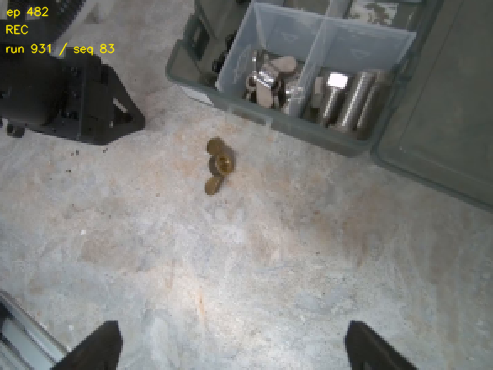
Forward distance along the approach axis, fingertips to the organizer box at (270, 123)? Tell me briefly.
The organizer box at (270, 123): 14.4 centimetres.

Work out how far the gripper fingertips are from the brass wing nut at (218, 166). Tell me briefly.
That's about 16.4 centimetres.

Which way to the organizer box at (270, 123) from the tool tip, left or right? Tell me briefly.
I'd say right.

